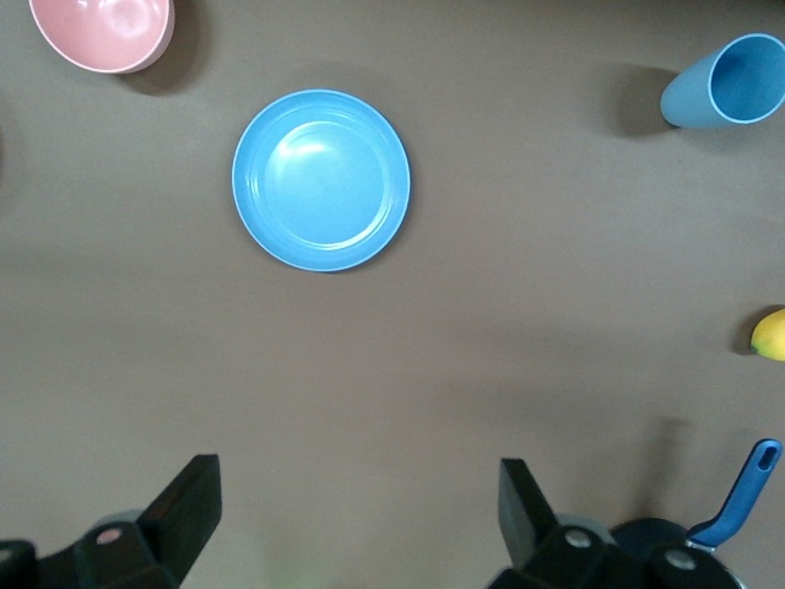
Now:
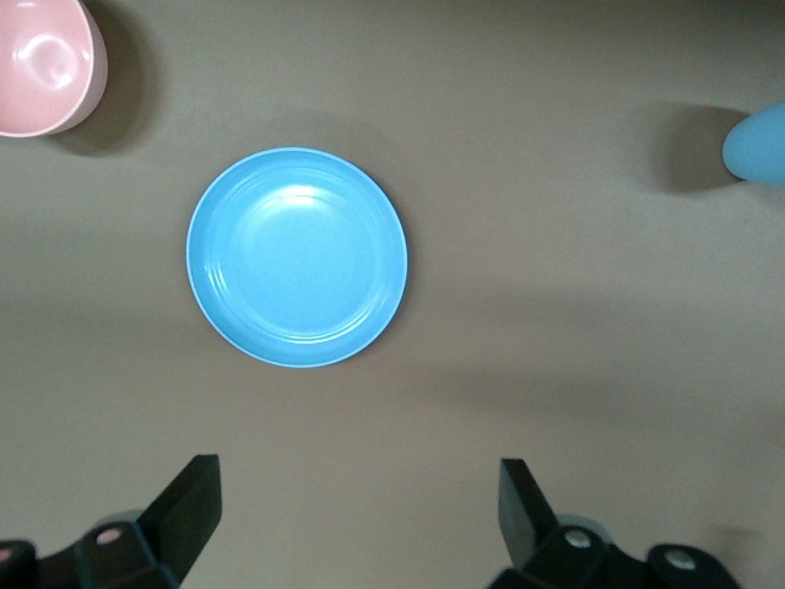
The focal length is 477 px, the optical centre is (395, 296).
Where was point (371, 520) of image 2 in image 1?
[374, 409]
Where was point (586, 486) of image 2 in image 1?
[552, 381]
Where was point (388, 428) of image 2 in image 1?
[390, 329]
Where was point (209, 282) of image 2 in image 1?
[248, 200]
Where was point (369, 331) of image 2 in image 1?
[378, 243]
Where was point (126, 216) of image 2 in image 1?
[181, 145]
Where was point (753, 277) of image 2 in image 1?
[685, 207]
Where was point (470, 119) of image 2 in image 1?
[461, 72]
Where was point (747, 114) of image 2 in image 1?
[678, 73]
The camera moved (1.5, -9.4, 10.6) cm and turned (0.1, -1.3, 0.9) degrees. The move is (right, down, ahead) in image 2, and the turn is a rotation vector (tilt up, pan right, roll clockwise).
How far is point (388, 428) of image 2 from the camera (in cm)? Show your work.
Same point in image 1: (390, 329)
Lens distortion: small
With the camera's turn undone = (390, 329) rotated by (-0.1, 1.3, -0.9) degrees = (401, 330)
Shift in y = 330 - 428 = -98 px
Pixels from centre = 330 - 296 = 34 px
Depth = (focal length * move down - pixels from centre * move ahead) / shift = (477 * (-9.4) - 34 * 10.6) / (-98) = (-4483.8 - 360.4) / (-98) = -4844.2 / (-98) = 49.4 cm
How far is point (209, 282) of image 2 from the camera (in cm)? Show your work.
Same point in image 1: (248, 200)
Lens distortion: small
With the camera's turn undone = (248, 200) rotated by (-0.1, 1.3, -0.9) degrees = (258, 204)
Shift in y = 204 - 282 = -78 px
Pixels from centre = 204 - 296 = -92 px
Depth = (focal length * move down - pixels from centre * move ahead) / shift = (477 * (-9.4) - (-92) * 10.6) / (-78) = (-4483.8 - (-975.2)) / (-78) = -3508.6 / (-78) = 45.0 cm
